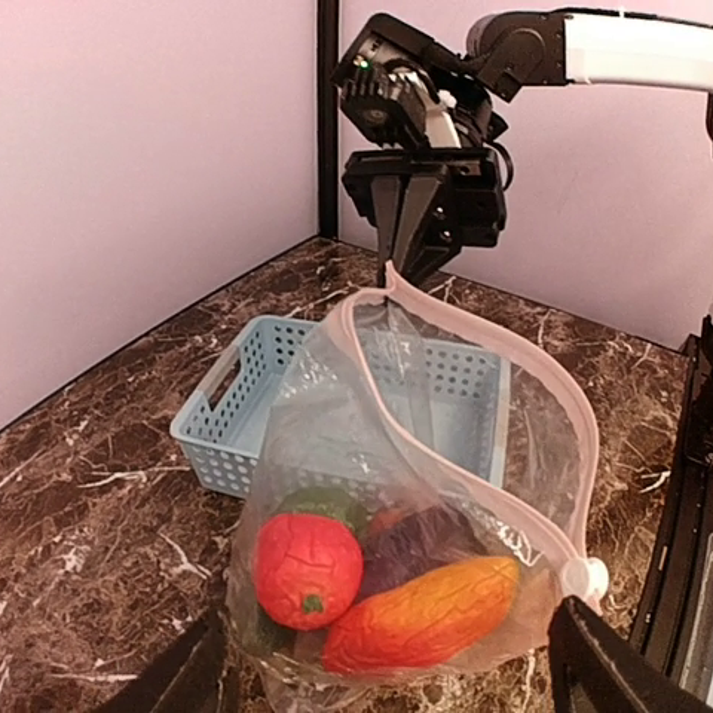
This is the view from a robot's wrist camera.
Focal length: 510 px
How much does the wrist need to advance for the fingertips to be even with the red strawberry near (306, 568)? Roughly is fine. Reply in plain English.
About 107 mm, forward only.
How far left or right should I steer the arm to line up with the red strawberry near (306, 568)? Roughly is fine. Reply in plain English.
Probably 41 mm to the left.
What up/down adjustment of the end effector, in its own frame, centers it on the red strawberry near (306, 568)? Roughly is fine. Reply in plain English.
Go 100 mm down.
